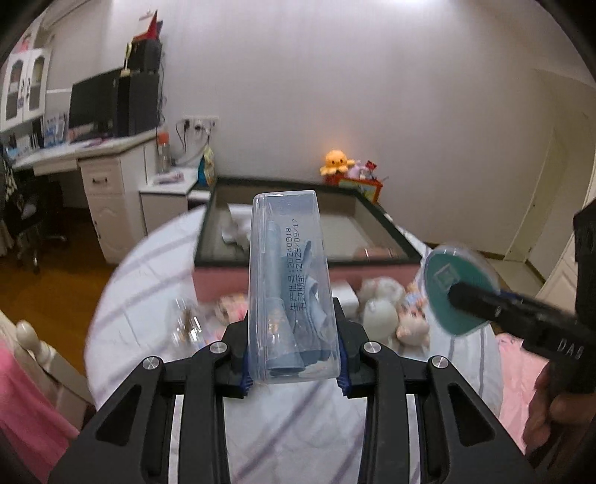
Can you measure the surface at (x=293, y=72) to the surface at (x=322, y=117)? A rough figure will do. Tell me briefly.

I get 13 in.

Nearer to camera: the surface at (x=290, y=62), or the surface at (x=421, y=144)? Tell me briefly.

The surface at (x=290, y=62), by the look of it.

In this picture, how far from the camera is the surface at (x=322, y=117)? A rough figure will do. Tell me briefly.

The surface at (x=322, y=117) sits about 49 in away.

